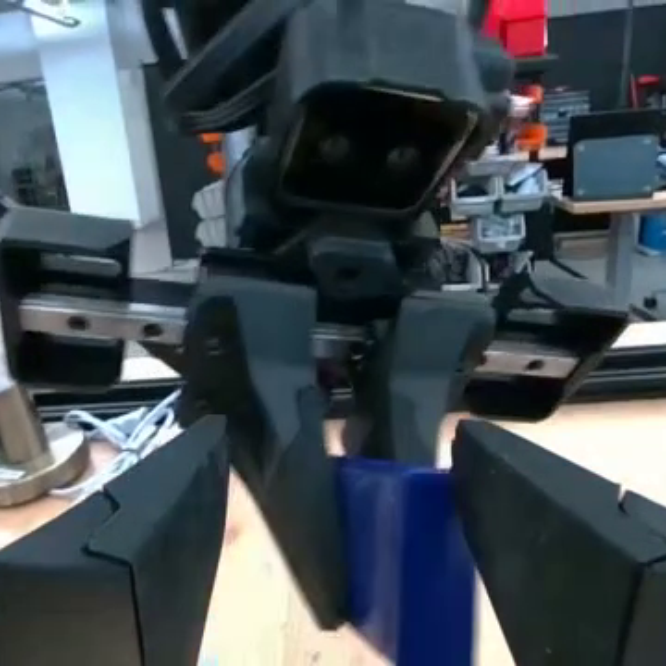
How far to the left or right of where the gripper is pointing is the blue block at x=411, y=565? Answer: right: 1.2 centimetres
